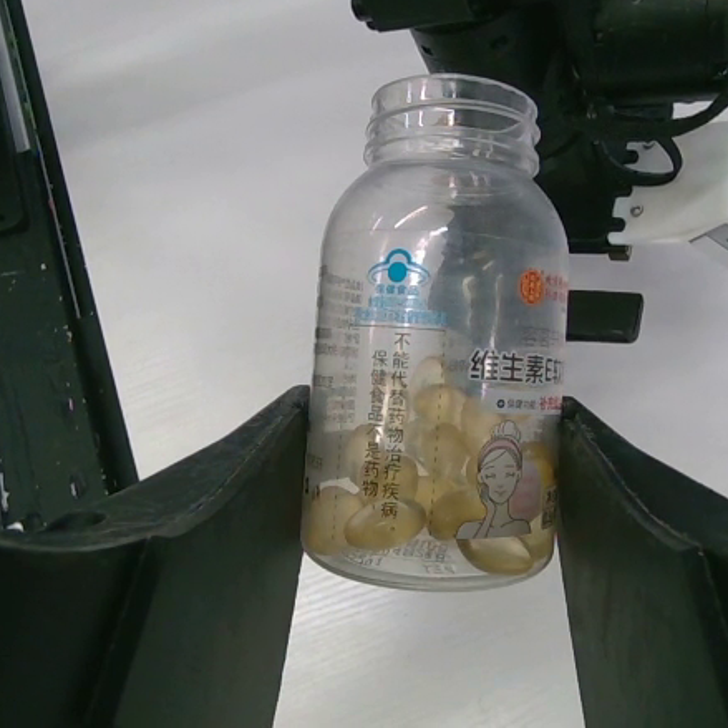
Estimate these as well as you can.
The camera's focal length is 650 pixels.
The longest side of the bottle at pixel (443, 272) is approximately 92 mm.
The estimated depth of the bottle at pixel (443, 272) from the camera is 113 mm.
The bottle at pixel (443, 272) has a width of 47 mm.
